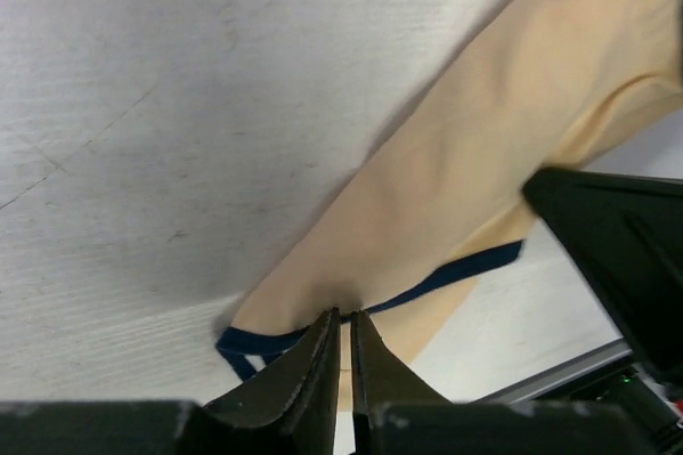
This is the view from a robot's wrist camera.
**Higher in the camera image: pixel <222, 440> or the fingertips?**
The fingertips are higher in the camera image.

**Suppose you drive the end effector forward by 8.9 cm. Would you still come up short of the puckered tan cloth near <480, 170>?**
no

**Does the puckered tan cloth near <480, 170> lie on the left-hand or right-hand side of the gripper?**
Right, judging by the image.

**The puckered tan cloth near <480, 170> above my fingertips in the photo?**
Yes.

